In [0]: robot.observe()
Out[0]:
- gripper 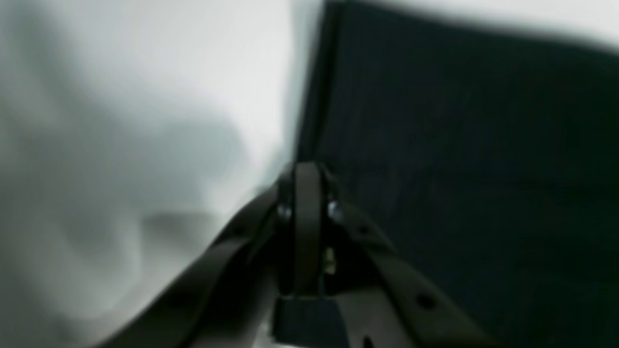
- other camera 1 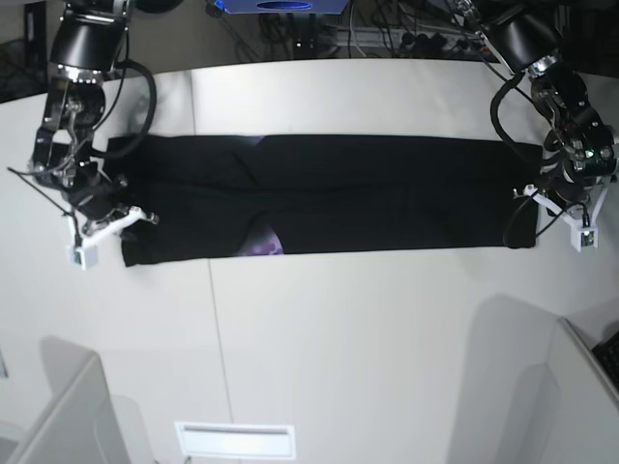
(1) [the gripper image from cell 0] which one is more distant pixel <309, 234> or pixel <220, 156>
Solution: pixel <220, 156>
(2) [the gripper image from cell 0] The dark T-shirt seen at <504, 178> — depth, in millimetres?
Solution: 178
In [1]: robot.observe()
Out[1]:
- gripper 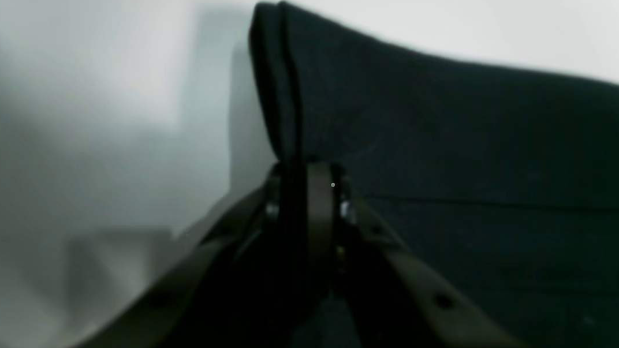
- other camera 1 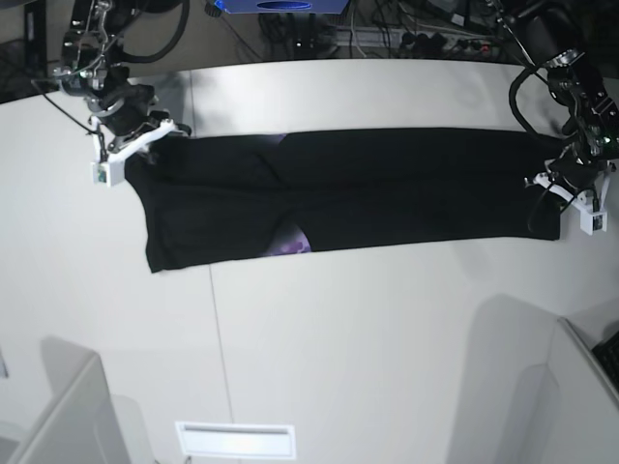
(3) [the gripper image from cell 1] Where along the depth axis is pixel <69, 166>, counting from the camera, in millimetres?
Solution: 151
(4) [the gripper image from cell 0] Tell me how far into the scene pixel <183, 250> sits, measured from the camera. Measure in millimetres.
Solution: 191
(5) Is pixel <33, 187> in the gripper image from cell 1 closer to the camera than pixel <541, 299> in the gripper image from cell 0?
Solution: yes
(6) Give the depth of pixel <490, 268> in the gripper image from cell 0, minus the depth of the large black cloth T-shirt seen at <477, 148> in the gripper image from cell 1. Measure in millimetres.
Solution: 25
